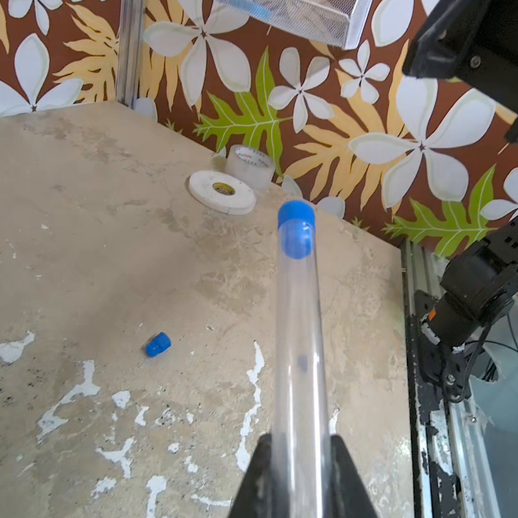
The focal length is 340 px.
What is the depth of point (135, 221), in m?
0.460
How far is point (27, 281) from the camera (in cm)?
33.0
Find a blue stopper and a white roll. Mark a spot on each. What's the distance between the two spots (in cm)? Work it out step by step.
Blue stopper: at (296, 214), depth ~ 13.4 cm
White roll: at (216, 189), depth ~ 60.7 cm
Difference in the image plane ~ 18.4 cm
Depth difference = 60.7 - 13.4 = 47.3 cm
Straight-line distance = sqrt(difference in the image plane**2 + depth difference**2) = sqrt(18.4**2 + 47.3**2) = 50.8 cm
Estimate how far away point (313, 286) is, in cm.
11.3
